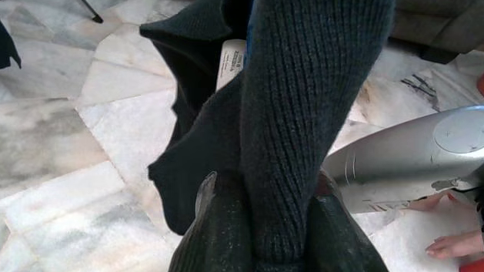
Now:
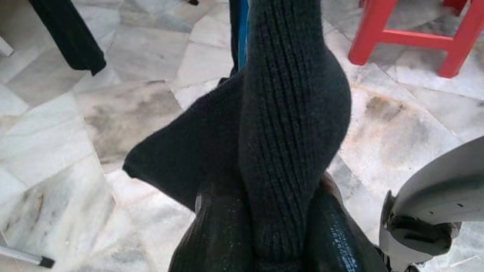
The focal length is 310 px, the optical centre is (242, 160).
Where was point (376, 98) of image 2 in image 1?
hidden
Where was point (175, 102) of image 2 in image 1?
[79, 121]
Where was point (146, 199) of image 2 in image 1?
[48, 224]
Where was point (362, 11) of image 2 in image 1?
hidden
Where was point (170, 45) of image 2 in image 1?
[72, 61]
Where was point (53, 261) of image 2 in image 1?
out of view
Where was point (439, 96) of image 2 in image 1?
hidden
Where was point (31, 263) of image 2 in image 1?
out of view
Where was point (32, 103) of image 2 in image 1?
out of view
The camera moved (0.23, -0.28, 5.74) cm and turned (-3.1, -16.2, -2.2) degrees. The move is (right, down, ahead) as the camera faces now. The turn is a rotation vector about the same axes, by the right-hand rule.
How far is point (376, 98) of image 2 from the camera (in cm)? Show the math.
Match in image 1: hidden, so can't triangulate
Depth by eye: about 101.5 cm
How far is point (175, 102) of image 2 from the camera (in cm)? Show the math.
Match in image 1: (79, 121)
Lens distortion: small
Without the rotation = (79, 121) rotated by (3.1, 16.2, 2.2) degrees = (180, 104)
Disparity in x = 180 - 175 = 5 px, too small to triangulate
Depth by eye: about 106.9 cm
